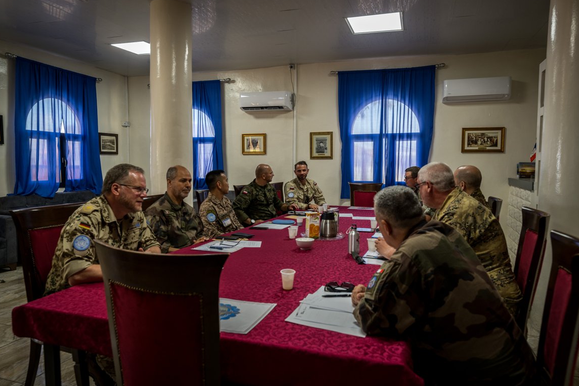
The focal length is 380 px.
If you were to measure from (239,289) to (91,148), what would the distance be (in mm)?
6050

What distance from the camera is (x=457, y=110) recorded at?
5962 millimetres

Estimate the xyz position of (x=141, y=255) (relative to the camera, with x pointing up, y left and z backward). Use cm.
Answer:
(-16, 37, -95)

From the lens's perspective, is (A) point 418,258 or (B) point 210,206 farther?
(B) point 210,206

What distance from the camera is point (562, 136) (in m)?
2.82

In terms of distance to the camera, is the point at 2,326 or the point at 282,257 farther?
the point at 2,326

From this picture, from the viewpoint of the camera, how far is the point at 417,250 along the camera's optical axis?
113 centimetres

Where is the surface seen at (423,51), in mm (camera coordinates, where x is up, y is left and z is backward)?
(2137, -2018, -5772)

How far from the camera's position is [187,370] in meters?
0.98

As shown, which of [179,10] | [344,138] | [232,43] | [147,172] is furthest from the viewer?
[147,172]

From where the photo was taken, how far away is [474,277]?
44.6 inches

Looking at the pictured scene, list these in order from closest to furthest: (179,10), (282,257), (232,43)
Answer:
(282,257) < (179,10) < (232,43)

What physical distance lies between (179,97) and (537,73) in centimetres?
509

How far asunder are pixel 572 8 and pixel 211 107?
5.56m

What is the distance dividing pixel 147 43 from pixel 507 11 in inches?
183

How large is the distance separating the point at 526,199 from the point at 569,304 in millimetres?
4302

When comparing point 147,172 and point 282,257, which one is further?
point 147,172

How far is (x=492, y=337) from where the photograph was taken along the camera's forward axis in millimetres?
1130

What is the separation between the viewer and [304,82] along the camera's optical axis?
663 cm

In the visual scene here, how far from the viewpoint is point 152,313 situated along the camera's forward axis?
977 millimetres

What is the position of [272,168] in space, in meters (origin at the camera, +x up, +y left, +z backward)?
(0.45, 0.31, -6.91)

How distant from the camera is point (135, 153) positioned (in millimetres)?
7606

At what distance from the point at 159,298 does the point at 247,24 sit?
442 centimetres
